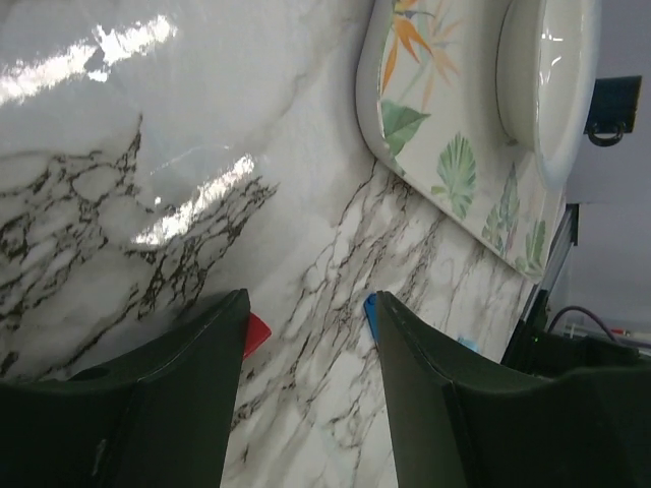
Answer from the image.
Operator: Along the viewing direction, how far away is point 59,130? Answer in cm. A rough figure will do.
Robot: 10 cm
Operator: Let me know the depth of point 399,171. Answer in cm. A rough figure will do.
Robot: 20 cm
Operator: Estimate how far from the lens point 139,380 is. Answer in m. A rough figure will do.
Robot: 0.07 m
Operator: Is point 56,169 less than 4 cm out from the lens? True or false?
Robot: false
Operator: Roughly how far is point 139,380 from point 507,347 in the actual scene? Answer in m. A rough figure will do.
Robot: 0.51 m
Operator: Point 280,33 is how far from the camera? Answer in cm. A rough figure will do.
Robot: 15 cm
